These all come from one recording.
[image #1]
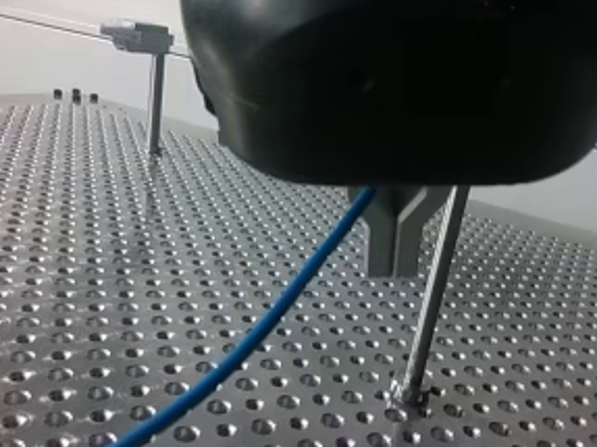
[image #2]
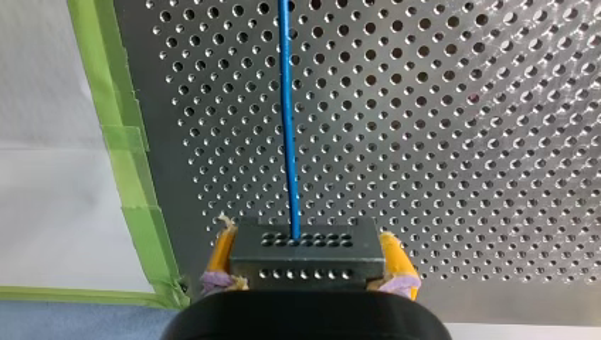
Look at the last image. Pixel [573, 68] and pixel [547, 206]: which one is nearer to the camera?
Pixel [573, 68] is in front.
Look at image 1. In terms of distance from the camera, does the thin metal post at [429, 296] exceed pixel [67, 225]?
No
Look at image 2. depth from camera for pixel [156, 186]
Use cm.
42.9 cm, roughly.
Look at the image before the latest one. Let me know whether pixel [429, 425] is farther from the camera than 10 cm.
Yes
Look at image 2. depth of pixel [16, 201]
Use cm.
About 47.5 cm from the camera.
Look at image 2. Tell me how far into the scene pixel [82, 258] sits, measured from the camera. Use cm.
Pixel [82, 258] sits about 50.2 cm away.
